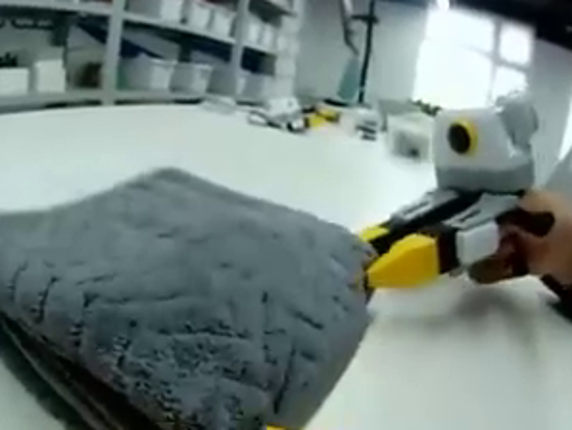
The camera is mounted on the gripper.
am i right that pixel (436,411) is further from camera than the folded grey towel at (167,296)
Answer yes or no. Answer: Yes
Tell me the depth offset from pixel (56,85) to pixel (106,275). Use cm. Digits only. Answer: -210.2
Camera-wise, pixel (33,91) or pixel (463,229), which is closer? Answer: pixel (463,229)
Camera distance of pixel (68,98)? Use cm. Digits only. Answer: 217.8
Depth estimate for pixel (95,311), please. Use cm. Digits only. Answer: 12.1
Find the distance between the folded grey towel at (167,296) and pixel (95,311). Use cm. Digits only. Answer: 2.7
